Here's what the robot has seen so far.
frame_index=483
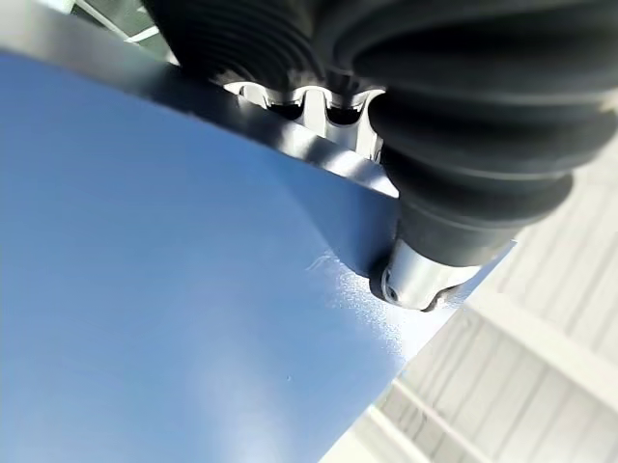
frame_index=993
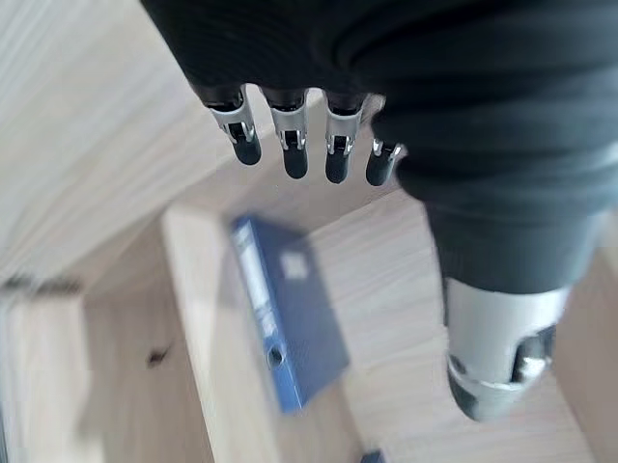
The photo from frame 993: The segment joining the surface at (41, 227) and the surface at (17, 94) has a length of 6 in.
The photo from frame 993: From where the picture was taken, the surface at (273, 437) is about 13 in away.
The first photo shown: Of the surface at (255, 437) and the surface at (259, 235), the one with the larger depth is the surface at (255, 437).
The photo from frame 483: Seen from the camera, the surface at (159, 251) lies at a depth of 3 in.
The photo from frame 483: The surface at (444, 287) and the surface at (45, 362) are 5 in apart.
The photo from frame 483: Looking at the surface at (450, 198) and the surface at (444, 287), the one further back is the surface at (444, 287).
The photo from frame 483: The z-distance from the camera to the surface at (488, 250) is 3 in.
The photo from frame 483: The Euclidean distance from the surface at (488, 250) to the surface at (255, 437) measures 5 in.
